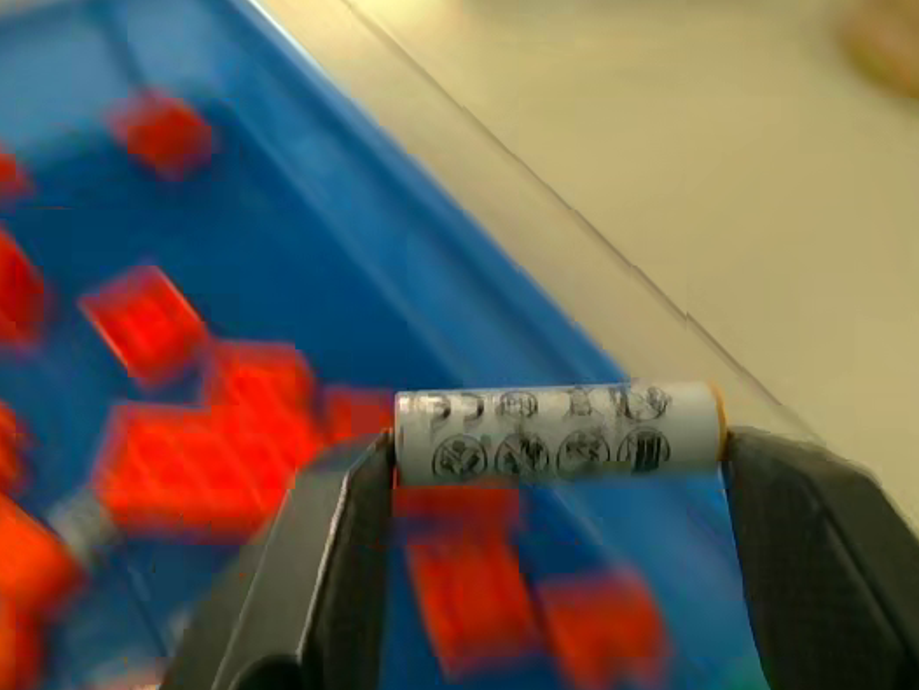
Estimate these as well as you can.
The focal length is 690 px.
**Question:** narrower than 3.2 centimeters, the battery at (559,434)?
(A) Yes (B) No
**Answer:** (A) Yes

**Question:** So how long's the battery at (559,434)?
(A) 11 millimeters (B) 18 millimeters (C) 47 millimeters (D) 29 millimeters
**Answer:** (C) 47 millimeters

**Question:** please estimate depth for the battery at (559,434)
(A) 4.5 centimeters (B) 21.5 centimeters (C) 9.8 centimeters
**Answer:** (C) 9.8 centimeters

